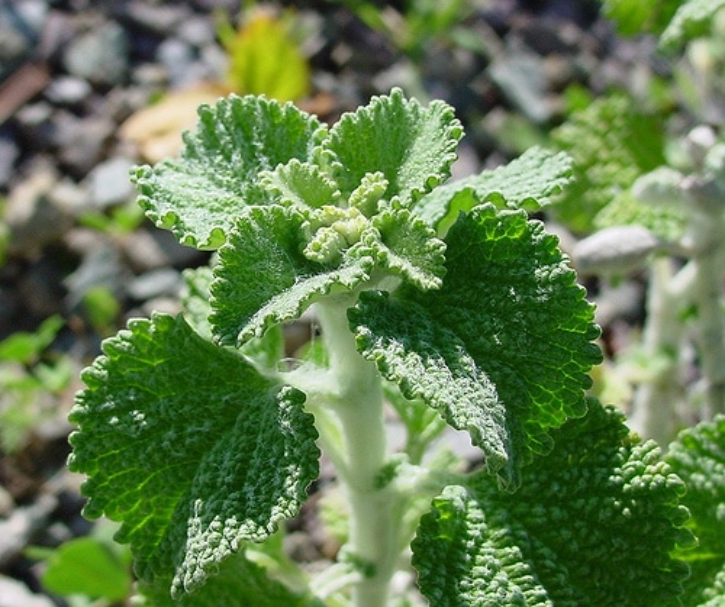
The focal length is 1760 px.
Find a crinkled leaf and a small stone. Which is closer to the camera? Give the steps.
Crinkled leaf: pixel (489, 338), depth ≈ 22.3 cm
Small stone: pixel (99, 55), depth ≈ 40.3 cm
Depths: 22.3 < 40.3
Closer: crinkled leaf
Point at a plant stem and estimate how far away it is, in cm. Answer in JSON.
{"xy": [666, 357], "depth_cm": 31.0}
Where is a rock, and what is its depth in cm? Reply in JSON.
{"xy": [524, 83], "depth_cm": 40.1}
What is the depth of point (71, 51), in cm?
40.4
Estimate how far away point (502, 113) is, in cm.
39.8
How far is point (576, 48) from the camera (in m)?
0.412
